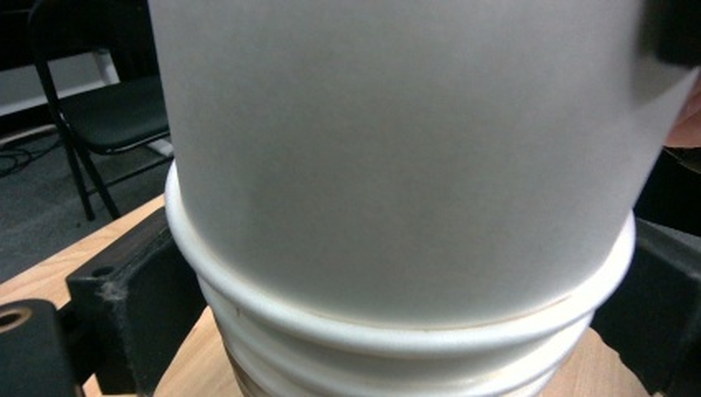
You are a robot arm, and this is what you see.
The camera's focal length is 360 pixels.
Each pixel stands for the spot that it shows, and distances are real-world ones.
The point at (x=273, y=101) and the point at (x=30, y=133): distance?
approx. 233.0 cm
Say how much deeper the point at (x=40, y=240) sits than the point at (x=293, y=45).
approx. 121.0 cm
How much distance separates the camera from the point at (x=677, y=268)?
approx. 6.4 cm
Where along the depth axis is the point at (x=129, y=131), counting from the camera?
approx. 93.3 cm
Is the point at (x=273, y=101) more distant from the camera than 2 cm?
yes
